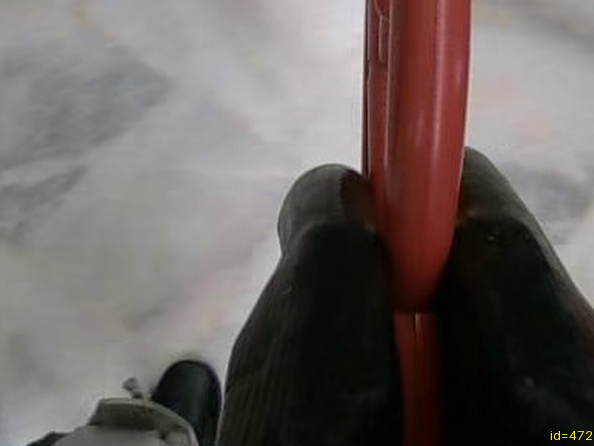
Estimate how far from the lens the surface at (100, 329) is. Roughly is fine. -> From the lens, the surface at (100, 329) is about 644 mm away.
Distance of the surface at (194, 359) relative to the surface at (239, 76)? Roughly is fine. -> The distance of the surface at (239, 76) from the surface at (194, 359) is about 302 mm.
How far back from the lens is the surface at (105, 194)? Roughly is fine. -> Measured from the camera, the surface at (105, 194) is 651 mm away.
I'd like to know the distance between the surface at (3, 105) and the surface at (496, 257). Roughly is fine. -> The segment joining the surface at (3, 105) and the surface at (496, 257) has a length of 685 mm.
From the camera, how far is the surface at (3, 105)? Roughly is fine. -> The surface at (3, 105) appears at a camera distance of 652 mm.
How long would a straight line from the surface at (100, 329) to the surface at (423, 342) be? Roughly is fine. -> The actual distance between the surface at (100, 329) and the surface at (423, 342) is close to 623 mm.
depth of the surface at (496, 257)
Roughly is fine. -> The surface at (496, 257) appears at a camera distance of 63 mm.
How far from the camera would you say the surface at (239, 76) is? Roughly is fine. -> The surface at (239, 76) sits 669 mm from the camera.
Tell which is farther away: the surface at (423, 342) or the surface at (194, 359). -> Between the surface at (423, 342) and the surface at (194, 359), the more distant from the lens is the surface at (194, 359).
